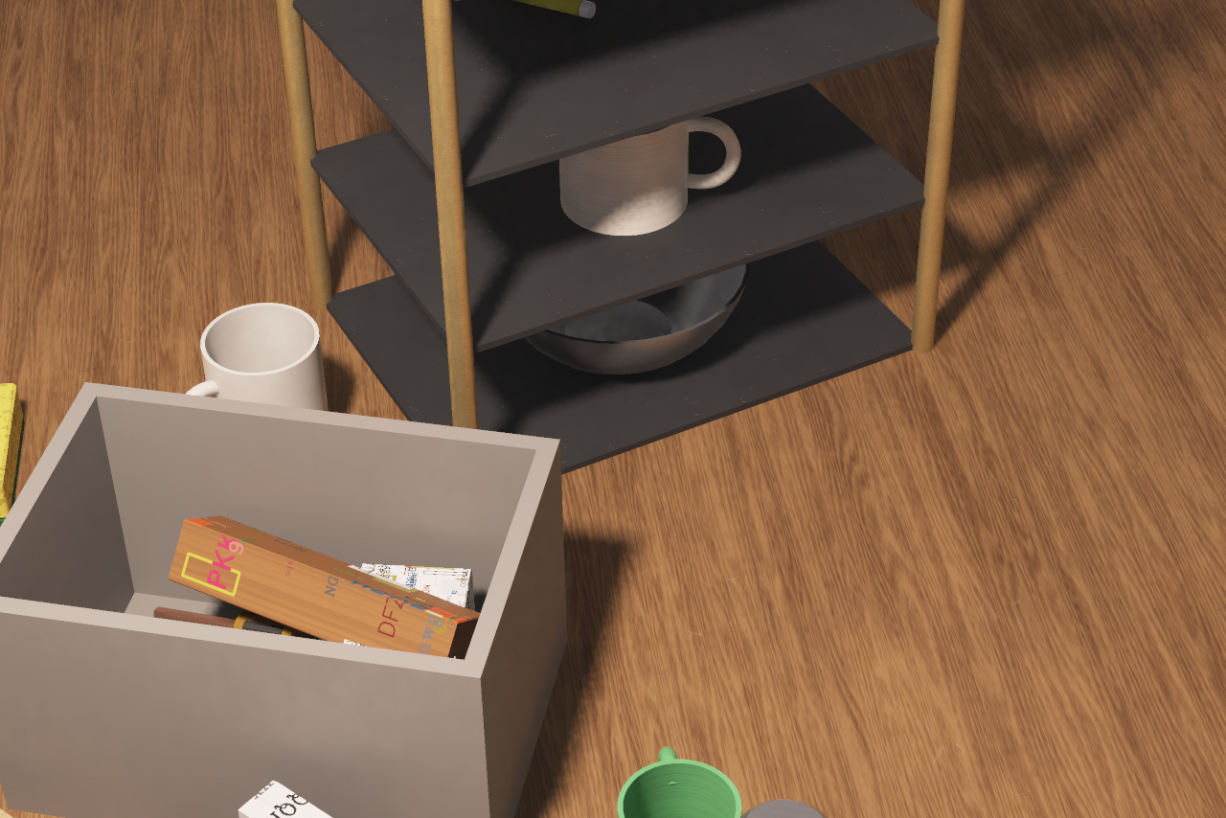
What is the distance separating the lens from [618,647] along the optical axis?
1528mm

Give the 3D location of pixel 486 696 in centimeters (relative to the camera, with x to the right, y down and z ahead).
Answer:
(-6.9, 15.6, 129.5)

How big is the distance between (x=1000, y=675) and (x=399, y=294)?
0.570 metres

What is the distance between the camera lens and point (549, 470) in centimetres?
140.3

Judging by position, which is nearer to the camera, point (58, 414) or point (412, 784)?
point (412, 784)

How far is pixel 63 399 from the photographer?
1.728 m

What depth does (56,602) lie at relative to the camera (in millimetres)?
1438

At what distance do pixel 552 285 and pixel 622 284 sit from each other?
0.047m

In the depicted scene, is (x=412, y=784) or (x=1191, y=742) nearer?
(x=412, y=784)

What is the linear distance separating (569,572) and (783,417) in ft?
0.716

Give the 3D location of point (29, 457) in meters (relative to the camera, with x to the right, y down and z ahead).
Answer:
(-0.411, 0.034, 1.680)

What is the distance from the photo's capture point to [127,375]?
1749 millimetres

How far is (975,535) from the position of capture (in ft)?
5.266

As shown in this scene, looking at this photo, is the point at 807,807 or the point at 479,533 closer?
the point at 807,807

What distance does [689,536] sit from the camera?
1608 millimetres

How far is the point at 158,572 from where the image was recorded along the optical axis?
5.091 ft

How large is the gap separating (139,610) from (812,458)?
18.59 inches
